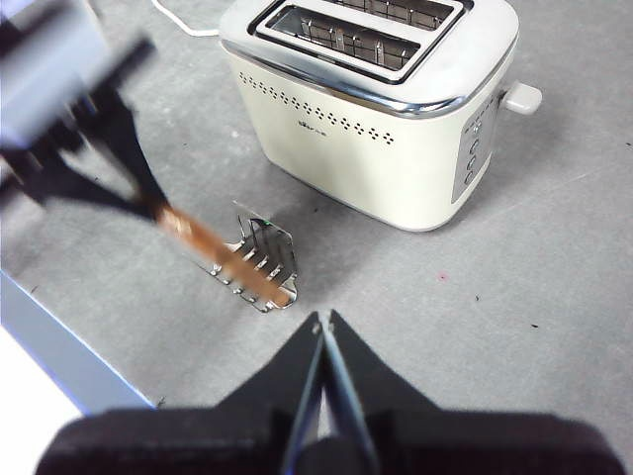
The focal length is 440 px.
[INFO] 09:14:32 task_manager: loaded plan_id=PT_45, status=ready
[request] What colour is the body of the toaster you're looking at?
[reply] Cream or off-white
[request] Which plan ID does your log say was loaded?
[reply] PT_45
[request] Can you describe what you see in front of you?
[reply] I see a two-slot toaster standing on a grey surface, with a small metal wire rack in front of it. On the left, a blurry dark gripper is holding a brown item over the rack. The tips of my own dark gripper are at the bottom of the view.
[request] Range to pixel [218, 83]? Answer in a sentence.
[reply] Pixel [218, 83] sits about 649 mm away.
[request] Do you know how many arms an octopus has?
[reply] An octopus has eight arms.
